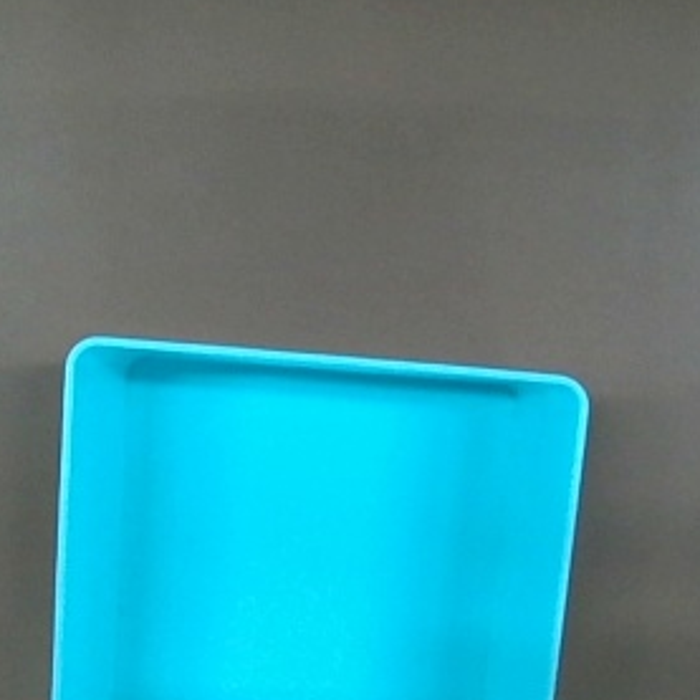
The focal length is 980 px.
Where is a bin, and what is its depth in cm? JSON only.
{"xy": [312, 668], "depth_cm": 52.7}
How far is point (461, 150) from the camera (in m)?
0.488
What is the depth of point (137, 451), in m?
0.503
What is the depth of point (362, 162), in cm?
48.9
